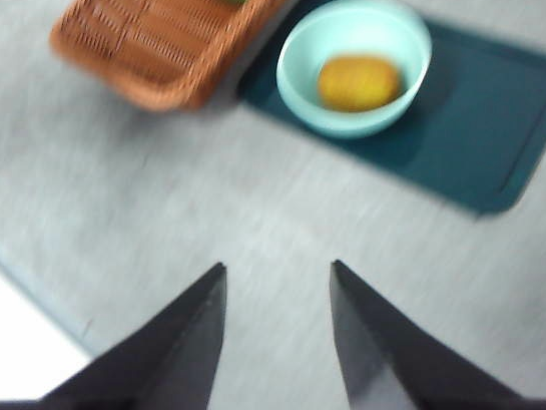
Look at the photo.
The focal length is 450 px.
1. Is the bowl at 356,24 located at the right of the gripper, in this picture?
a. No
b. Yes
b.
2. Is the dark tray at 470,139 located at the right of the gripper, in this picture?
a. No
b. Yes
b.
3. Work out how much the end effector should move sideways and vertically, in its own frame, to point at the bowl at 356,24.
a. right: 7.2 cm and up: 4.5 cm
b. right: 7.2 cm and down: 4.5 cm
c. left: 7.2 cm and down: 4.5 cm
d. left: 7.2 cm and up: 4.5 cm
a.
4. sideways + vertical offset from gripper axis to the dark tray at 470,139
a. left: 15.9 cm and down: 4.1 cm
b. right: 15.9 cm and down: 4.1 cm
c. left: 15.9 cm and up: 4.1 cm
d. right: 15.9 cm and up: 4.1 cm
b.
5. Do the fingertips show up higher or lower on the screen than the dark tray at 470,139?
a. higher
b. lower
b.
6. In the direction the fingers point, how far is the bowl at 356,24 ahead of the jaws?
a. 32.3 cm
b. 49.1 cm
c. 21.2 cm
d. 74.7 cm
a.
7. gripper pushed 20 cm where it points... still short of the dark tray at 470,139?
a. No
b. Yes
b.
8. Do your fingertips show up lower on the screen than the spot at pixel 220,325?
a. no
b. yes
a.
